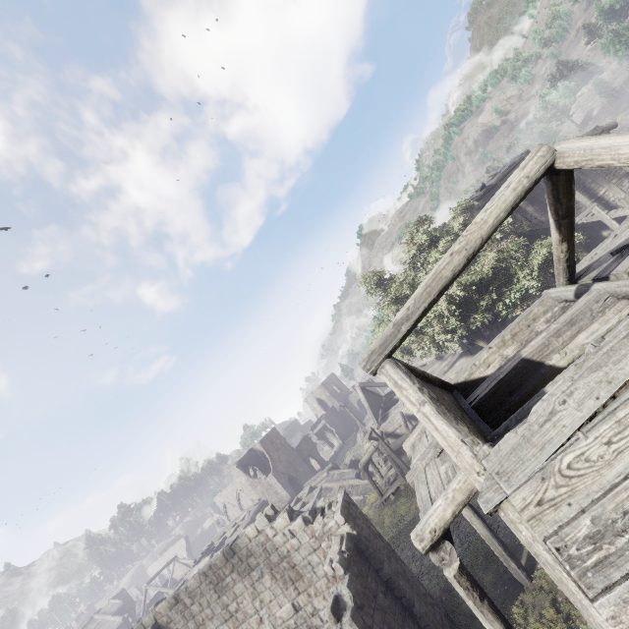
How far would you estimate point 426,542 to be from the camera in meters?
6.22

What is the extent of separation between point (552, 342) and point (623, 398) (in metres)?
4.97

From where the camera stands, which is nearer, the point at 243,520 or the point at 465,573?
the point at 465,573

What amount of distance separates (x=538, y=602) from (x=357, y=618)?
557cm

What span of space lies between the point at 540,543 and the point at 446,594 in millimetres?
13237

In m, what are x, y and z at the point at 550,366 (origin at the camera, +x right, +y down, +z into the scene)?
(5.49, 1.20, 7.30)

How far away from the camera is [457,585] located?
6105 millimetres

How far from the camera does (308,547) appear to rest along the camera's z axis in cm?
1145

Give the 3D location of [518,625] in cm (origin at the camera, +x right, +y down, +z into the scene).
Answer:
(600, 916, 926)

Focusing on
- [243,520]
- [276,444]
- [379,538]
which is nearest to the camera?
[379,538]

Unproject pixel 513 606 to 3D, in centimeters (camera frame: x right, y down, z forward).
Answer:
(626, 920, 989)

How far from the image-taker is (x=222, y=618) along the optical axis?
1236cm

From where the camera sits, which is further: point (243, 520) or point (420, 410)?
point (243, 520)

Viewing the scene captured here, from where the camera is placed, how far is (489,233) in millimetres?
5660

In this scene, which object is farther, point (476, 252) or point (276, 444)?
point (276, 444)

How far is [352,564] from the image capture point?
9953 mm

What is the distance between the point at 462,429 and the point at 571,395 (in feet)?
4.61

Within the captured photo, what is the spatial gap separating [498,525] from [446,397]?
31.3 feet

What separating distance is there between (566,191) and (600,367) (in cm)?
423

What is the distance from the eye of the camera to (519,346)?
965 cm

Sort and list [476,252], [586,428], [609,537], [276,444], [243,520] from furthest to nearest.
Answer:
[276,444] → [243,520] → [476,252] → [586,428] → [609,537]

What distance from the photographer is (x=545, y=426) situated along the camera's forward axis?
11.0 feet

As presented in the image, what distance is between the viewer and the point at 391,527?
19766 millimetres
